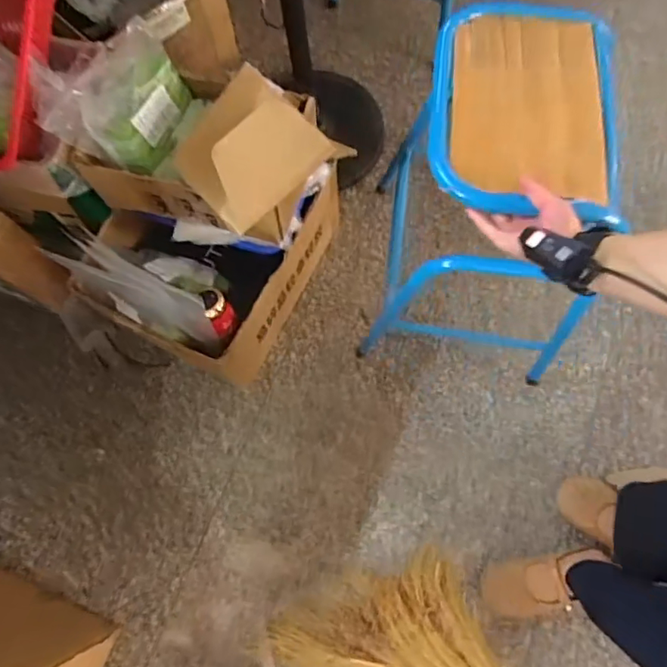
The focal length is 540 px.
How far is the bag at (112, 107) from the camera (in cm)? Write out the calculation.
Opposite edges: (43, 130), (175, 68)
Actual size ~ 22.4 cm
Apparent size = sqrt((175 - 43)**2 + (130 - 68)**2) = 146 px
Distance from the camera = focal length * actual size / apparent size = 540 * 22.4 / 146 = 82.8 cm
